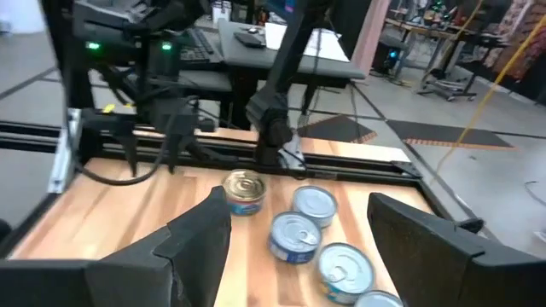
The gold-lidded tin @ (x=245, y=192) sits 39.8 centimeters from the gripper's fingertips.
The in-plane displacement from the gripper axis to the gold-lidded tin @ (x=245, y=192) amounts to 6.8 centimeters to the left and 18.3 centimeters down.
